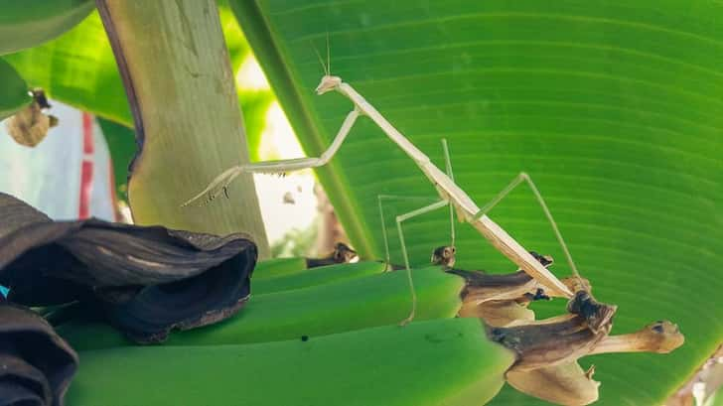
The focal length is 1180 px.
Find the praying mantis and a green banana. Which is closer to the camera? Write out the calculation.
Praying mantis: at (434, 178), depth: about 33.1 cm
Green banana: at (307, 313), depth: about 26.2 cm
Compare the depths: 26.2 < 33.1
Answer: green banana
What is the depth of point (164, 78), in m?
0.29
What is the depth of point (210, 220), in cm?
29.5
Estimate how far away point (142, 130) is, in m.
0.29
